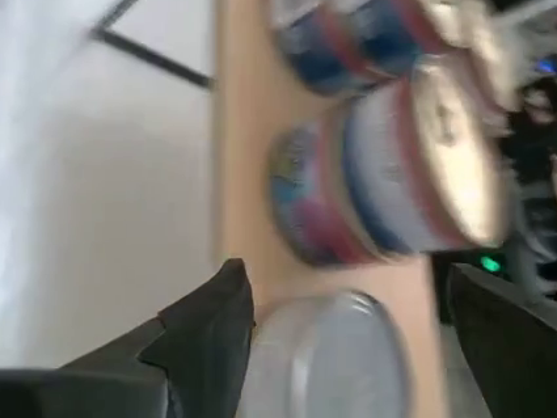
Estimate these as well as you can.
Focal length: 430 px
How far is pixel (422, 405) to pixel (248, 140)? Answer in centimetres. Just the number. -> 18.2
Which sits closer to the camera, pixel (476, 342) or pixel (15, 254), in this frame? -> pixel (476, 342)
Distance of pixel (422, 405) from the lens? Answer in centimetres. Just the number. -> 23.8
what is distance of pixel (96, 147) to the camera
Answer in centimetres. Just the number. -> 29.7
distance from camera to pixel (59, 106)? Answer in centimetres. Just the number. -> 28.6
